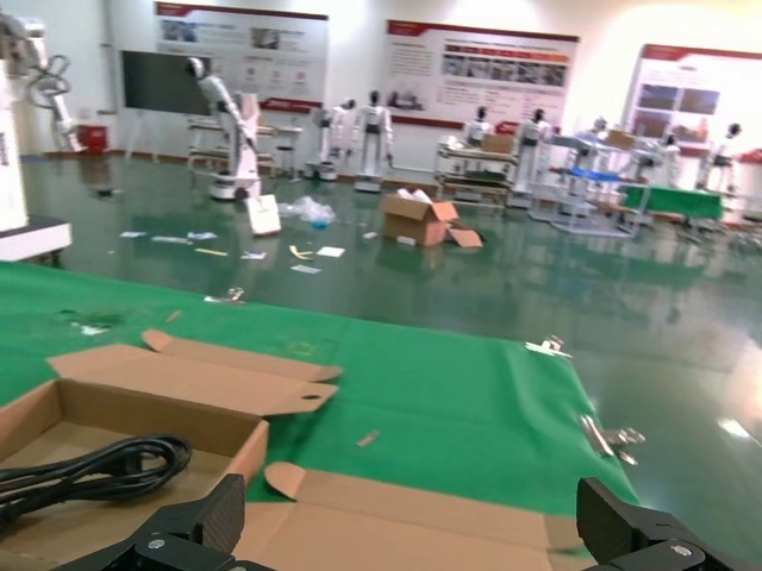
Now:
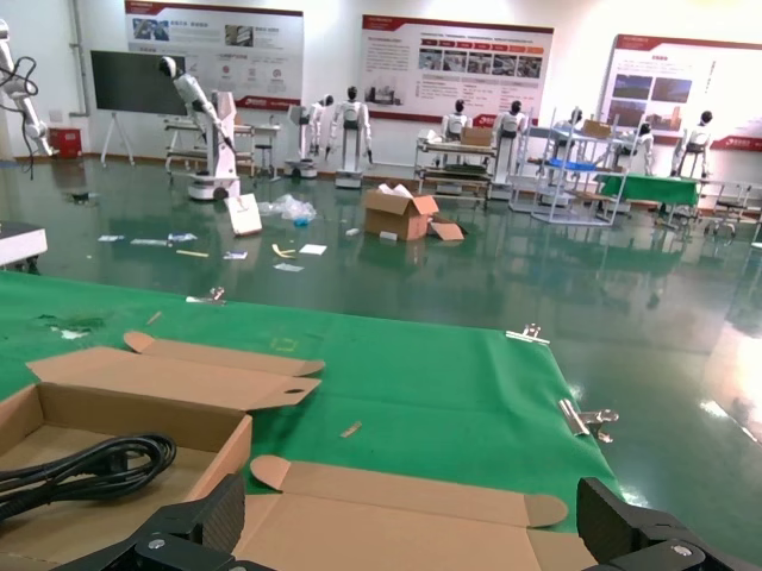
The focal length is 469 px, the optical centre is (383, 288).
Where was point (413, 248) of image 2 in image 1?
[431, 253]
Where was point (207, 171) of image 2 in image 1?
[229, 171]
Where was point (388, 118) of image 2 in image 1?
[410, 123]
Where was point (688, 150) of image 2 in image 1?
[715, 163]
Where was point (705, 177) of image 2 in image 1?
[731, 191]
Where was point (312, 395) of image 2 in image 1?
[329, 402]
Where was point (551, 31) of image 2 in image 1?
[577, 40]
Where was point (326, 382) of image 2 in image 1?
[343, 389]
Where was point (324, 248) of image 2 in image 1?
[341, 250]
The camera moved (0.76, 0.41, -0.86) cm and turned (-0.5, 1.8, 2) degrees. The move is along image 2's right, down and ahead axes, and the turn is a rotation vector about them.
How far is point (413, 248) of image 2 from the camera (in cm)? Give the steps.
Match in image 1: (431, 253)
Lens distortion: small
Corrected for the turn = (431, 253) rotated by (0.5, -1.8, -2) degrees = (415, 248)
Parallax in x = 415 - 413 = 2 px, too small to triangulate
Depth by eye ≈ 422.9 cm
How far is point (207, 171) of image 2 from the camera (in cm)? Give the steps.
Match in image 1: (229, 171)
Lens distortion: small
Corrected for the turn = (229, 171) rotated by (0.5, -1.8, -2) degrees = (208, 171)
Parallax in x = 208 - 207 = 1 px, too small to triangulate
Depth by eye ≈ 535.0 cm
